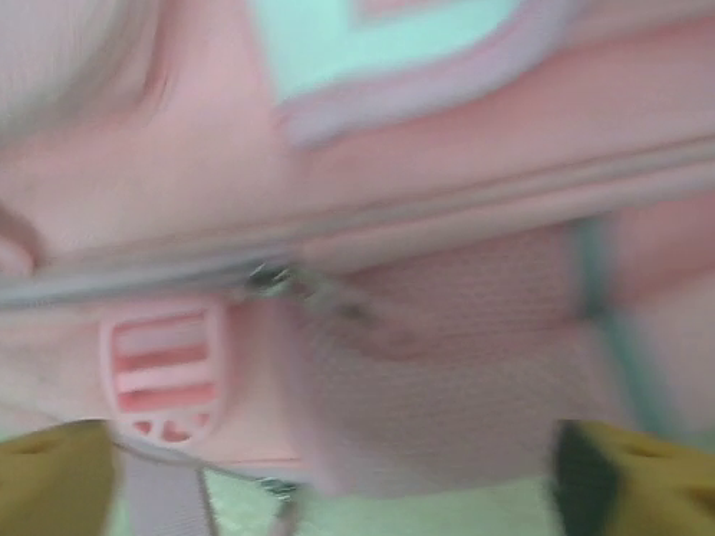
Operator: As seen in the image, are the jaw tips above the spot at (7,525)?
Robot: Yes
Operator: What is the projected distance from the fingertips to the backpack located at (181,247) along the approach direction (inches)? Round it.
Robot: 2
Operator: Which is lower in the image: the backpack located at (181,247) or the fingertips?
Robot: The fingertips
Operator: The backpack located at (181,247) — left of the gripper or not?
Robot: Yes
